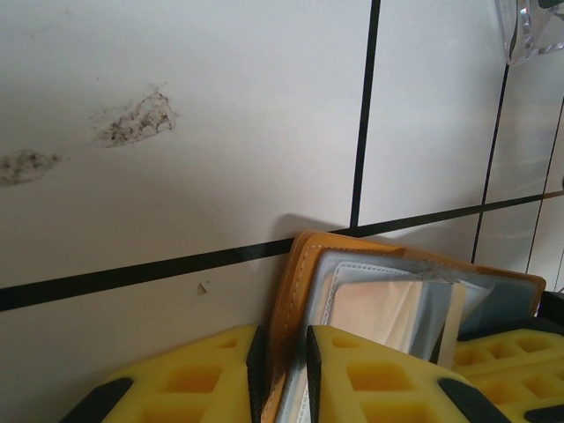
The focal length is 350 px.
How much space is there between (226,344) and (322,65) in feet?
0.236

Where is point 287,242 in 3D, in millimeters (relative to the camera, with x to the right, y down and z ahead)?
(2, 8, 94)

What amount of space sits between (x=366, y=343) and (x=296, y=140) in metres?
0.051

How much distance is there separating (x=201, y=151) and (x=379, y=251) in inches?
2.54

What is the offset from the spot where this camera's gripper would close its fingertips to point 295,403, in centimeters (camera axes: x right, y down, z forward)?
(0.3, 1.8, 0.3)

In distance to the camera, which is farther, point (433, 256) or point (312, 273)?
point (433, 256)

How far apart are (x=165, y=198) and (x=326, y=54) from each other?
0.055 meters

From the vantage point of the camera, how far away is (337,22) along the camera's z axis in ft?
0.292

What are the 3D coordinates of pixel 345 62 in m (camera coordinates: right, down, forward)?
(0.017, -0.041, 0.094)

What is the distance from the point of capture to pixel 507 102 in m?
0.167

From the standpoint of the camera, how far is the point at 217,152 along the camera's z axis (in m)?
0.075

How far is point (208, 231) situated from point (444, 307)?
9.5 cm

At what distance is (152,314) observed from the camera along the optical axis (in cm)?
7.3

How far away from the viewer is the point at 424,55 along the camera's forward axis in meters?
0.116

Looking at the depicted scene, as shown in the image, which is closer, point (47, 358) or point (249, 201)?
point (47, 358)

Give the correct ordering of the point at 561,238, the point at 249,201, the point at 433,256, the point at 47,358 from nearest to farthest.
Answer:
the point at 47,358, the point at 249,201, the point at 433,256, the point at 561,238

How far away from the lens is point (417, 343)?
121 millimetres

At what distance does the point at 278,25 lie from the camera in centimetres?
7.8

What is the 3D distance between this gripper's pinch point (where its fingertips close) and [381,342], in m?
0.037

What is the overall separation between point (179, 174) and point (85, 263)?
0.024m

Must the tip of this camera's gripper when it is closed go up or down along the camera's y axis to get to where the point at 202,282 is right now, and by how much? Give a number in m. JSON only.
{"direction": "up", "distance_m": 0.018}

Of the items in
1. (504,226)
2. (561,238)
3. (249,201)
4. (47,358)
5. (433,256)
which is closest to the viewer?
(47,358)

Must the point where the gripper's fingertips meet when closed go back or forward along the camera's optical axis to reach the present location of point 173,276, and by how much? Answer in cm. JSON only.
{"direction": "back", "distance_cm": 1.9}

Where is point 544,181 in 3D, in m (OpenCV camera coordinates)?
(0.176, -0.021, 0.230)

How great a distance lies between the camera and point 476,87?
0.144m

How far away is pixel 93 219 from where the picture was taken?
0.205ft

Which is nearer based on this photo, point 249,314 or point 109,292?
point 109,292
